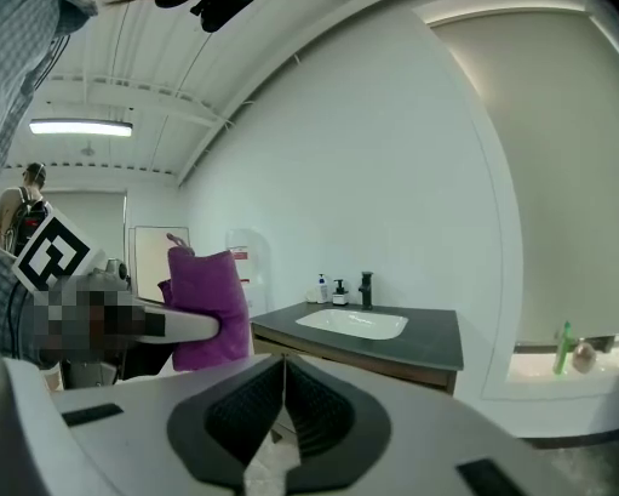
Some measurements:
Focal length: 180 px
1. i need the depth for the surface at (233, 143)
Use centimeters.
178.6 centimeters
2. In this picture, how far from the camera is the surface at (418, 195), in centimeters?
80.4 centimeters
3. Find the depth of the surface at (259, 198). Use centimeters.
148.3 centimeters
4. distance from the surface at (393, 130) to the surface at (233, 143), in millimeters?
1662 millimeters
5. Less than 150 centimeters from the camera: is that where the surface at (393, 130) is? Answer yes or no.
yes
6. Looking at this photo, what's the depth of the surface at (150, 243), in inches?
89.6 inches
